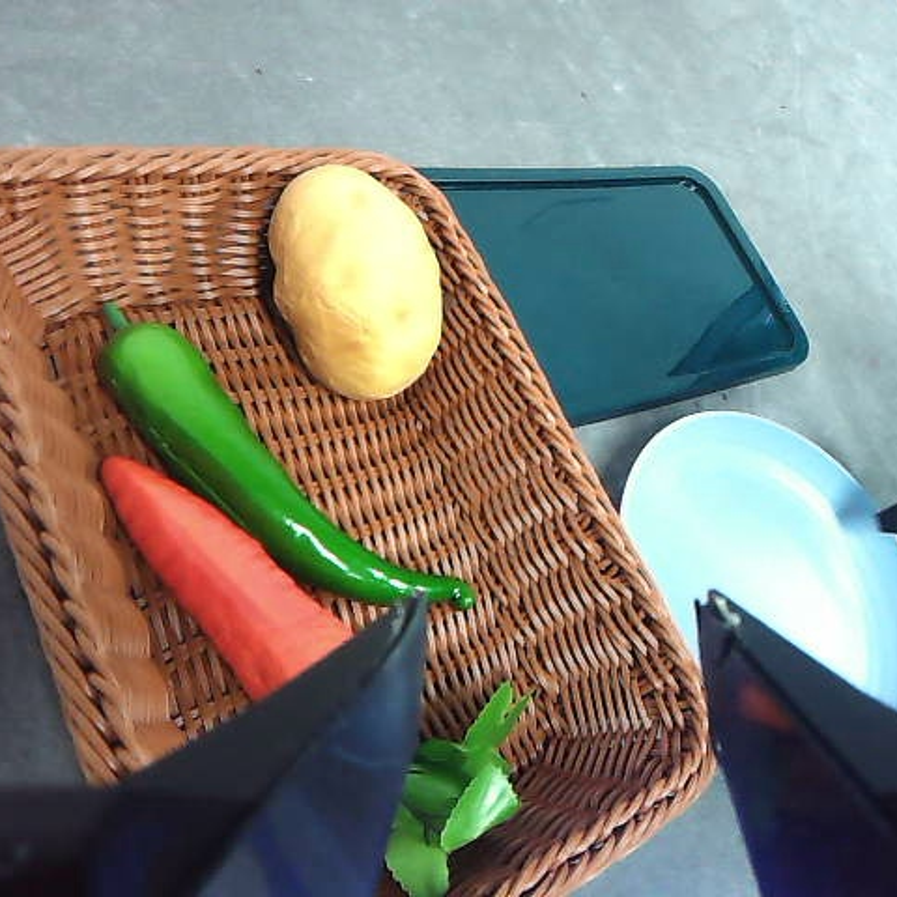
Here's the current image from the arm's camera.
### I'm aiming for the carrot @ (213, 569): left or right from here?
Left

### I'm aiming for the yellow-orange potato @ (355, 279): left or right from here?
Left

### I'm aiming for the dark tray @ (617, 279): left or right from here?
Right

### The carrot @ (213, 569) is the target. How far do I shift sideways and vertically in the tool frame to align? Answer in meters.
0.116 m to the left; 0.063 m down

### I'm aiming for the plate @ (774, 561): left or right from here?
Right

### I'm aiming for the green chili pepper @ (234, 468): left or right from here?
Left

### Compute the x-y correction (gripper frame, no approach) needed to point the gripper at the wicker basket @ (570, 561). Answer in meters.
0.001 m to the right; 0.091 m down

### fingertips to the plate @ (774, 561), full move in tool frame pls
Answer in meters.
0.113 m to the right; 0.148 m down; 0.308 m forward

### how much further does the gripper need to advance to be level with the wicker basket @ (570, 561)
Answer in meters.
0.200 m

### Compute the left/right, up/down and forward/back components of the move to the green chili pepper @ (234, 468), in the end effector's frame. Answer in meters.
0.116 m to the left; 0.039 m down; 0.171 m forward

